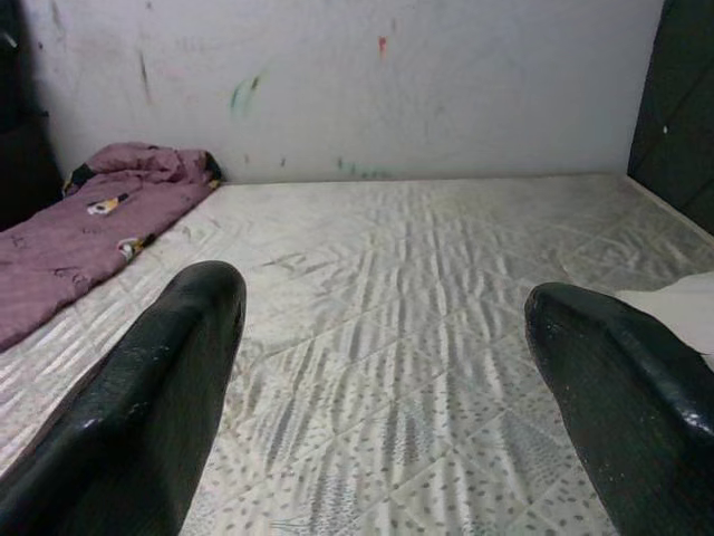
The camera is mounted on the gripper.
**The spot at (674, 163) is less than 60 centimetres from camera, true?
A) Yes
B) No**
B) No

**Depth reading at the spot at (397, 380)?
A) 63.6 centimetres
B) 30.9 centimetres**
A) 63.6 centimetres

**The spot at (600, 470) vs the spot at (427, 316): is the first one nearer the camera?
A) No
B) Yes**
B) Yes

